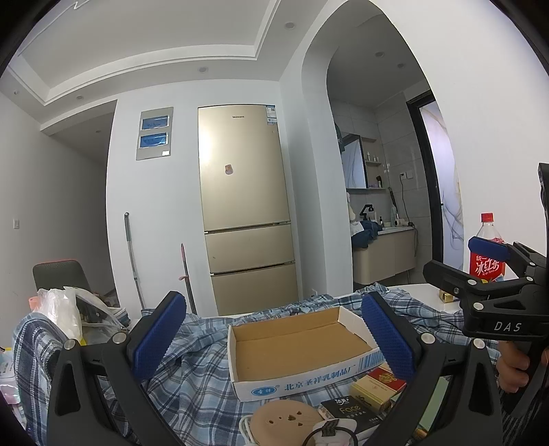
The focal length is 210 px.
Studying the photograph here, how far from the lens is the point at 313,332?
0.394 m

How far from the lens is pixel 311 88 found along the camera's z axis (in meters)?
1.415

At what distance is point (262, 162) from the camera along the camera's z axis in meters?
1.242

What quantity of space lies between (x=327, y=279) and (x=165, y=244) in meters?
1.280

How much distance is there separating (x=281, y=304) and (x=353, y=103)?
2.283 metres

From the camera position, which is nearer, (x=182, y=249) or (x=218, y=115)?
(x=218, y=115)

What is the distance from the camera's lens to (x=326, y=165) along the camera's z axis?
1.447m

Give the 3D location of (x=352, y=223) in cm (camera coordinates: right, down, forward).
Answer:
(59.6, -5.8, 153.5)

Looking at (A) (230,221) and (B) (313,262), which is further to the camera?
(B) (313,262)

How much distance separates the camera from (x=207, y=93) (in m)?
1.610

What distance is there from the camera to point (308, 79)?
4.544ft

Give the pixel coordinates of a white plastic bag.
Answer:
[61, 313]

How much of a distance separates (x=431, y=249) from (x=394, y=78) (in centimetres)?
177.9

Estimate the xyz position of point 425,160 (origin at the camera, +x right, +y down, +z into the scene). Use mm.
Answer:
(1493, -700, 1608)

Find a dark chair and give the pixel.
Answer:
(60, 273)

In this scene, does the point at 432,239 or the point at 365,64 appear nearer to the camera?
the point at 365,64

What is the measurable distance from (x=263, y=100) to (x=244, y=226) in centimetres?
136.5

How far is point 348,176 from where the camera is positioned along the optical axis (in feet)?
7.086

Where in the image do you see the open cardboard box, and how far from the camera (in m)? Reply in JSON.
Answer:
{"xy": [294, 346], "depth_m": 0.348}

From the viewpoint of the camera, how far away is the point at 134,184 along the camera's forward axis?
145.6 centimetres
